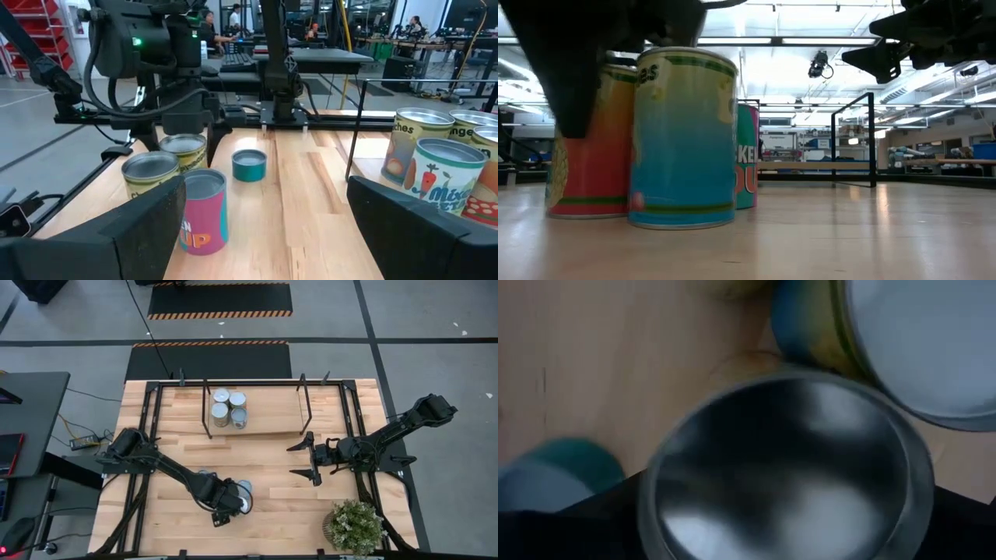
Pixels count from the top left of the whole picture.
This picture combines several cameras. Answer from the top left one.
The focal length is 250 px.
Horizontally, the pink can at (204, 210) is offset from the gripper to the left.
The TCP, moving up or down in the tool frame to center on the pink can at (204, 210), needs to go 11.1 centimeters down.
To be in line with the small teal can at (249, 165), the fingertips should slide 0.6 centimeters left.
